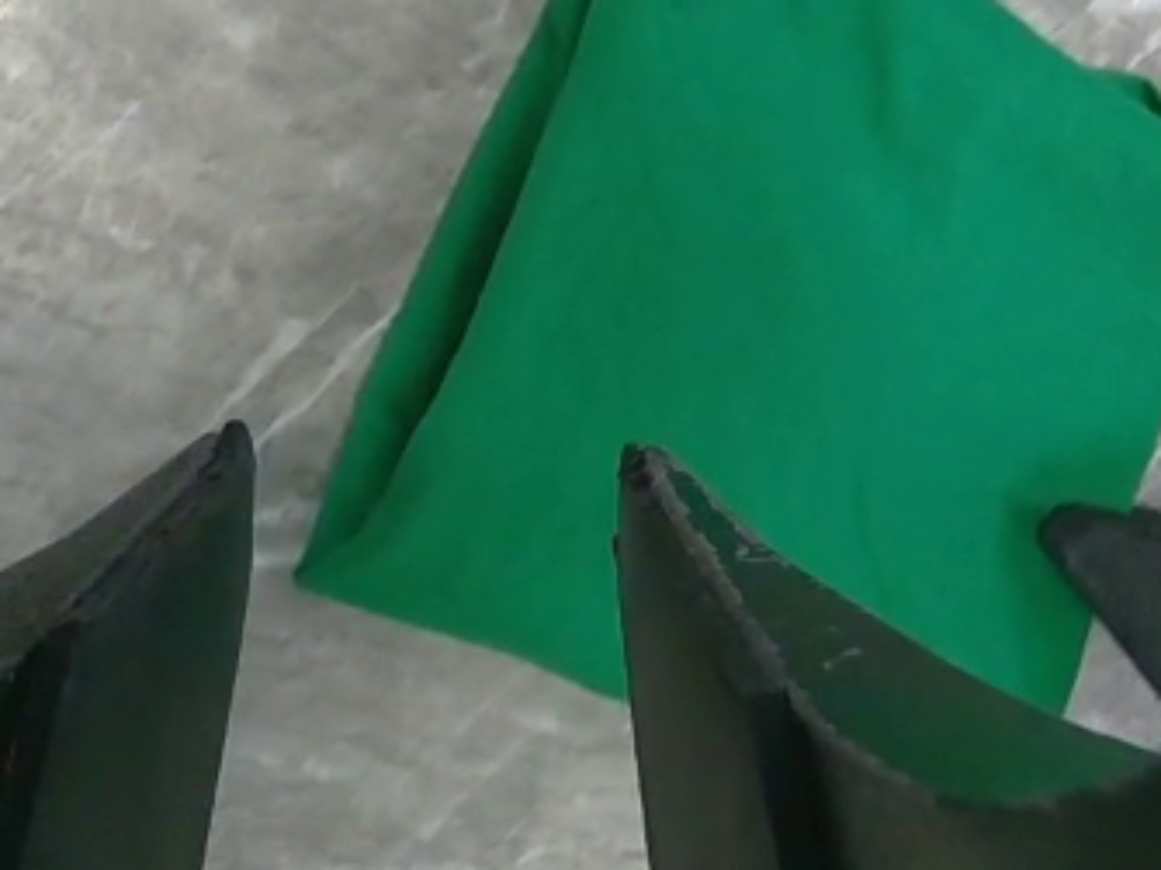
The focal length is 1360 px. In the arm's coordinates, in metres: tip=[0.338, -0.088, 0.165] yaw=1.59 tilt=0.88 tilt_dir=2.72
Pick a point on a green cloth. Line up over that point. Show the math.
Green cloth: at (795, 227)
Going straight down, the gripper lands at: (137, 316)
Offset right in the image ≈ 0.157 m
Offset up in the image ≈ 0.017 m
Image right, in the arm's axes = (cos(yaw), sin(yaw)) = (cos(1.59), sin(1.59)) = (-0.019, 1.000)
Image up, in the arm's axes = (-sin(yaw), cos(yaw)) = (-1.000, -0.019)
Move = offset right · image right + offset up · image up = 0.157 · (-0.019, 1.000) + 0.017 · (-1.000, -0.019) = (-0.020, 0.157) m
Target = tip + move = (0.338, -0.088) + (-0.020, 0.157) = (0.318, 0.069) m
Distance to move = √((-0.020)² + 0.157²) = 0.158 m
Already lined up (within 0.02 m)? 0.158 ≥ 0.02, so no
